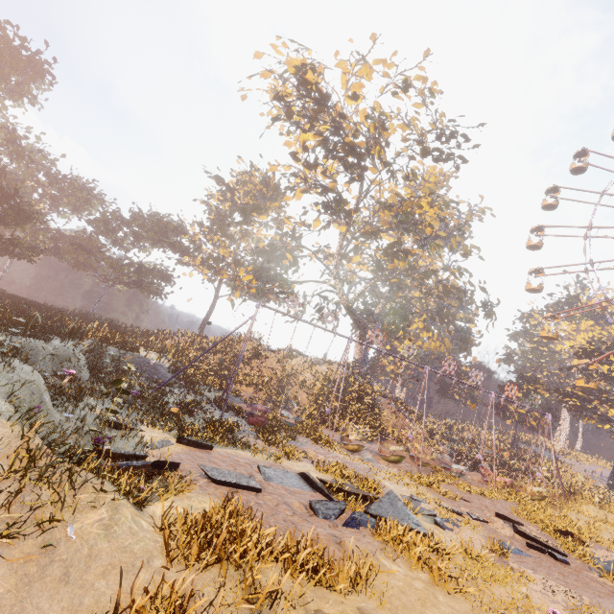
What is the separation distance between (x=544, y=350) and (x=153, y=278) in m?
81.3

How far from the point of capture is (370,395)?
27.2 meters

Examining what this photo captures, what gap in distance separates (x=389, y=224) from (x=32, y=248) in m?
34.8

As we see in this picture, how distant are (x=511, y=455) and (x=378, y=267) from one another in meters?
37.0

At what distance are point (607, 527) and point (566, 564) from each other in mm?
14123

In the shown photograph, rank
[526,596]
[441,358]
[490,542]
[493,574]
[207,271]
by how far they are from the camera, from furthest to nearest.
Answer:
[441,358] > [207,271] > [490,542] > [493,574] > [526,596]

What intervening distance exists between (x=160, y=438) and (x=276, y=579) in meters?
6.33

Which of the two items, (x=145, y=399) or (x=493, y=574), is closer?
(x=493, y=574)

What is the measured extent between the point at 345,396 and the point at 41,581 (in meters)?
22.7

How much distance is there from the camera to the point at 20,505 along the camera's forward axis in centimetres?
407

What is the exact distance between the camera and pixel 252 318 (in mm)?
17078

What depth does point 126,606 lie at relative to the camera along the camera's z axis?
3.47 metres

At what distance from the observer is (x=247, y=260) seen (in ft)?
195

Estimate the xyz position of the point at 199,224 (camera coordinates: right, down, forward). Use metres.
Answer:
(-19.22, -14.77, 54.66)

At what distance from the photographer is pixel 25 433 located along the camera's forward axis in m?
5.30

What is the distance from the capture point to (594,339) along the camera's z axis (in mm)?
65188

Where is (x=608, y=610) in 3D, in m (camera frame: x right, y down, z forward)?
(7.19, 7.24, 7.32)

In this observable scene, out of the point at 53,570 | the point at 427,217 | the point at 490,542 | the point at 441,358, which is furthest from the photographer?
the point at 441,358

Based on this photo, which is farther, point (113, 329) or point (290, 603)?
point (113, 329)

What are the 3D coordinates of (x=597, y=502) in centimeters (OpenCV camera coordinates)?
(2161, 1454, 2286)

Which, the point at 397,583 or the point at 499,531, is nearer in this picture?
the point at 397,583

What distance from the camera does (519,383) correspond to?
46.4 metres

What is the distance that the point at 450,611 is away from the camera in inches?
208
